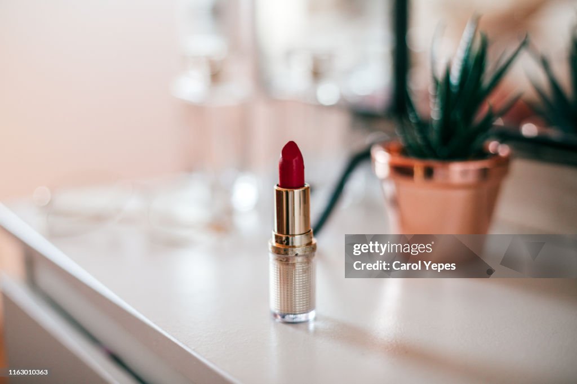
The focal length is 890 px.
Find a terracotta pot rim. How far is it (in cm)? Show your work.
Position in the image: (438, 168)
Opposite edges: (373, 163), (507, 169)
Size in the image = √((507 - 373)² + (169 - 163)²) = 134 px
Physical size ≈ 7.0 cm
Depth = focal length · physical size / size in the image = 890 · 7.0 / 134 = 46.5 cm
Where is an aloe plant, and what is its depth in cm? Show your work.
Position in the image: (459, 103)
Opposite edges: (428, 157), (525, 38)
Size in the image = √((525 - 428)² + (157 - 38)²) = 154 px
Physical size ≈ 8.3 cm
Depth = focal length · physical size / size in the image = 890 · 8.3 / 154 = 48.0 cm
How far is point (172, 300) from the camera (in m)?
0.438
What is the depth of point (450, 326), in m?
0.413
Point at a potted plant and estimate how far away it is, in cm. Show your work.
Position in the image: (449, 148)
Opposite edges: (421, 232), (476, 17)
Size in the image = √((476 - 421)² + (232 - 17)²) = 222 px
Physical size ≈ 11.8 cm
Depth = focal length · physical size / size in the image = 890 · 11.8 / 222 = 47.3 cm
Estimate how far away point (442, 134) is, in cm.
47.9
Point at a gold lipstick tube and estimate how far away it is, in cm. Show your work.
Position in the image: (292, 258)
Opposite edges: (292, 190), (292, 322)
Size in the image = 322 - 190 = 132 px
Physical size ≈ 6.1 cm
Depth = focal length · physical size / size in the image = 890 · 6.1 / 132 = 41.1 cm
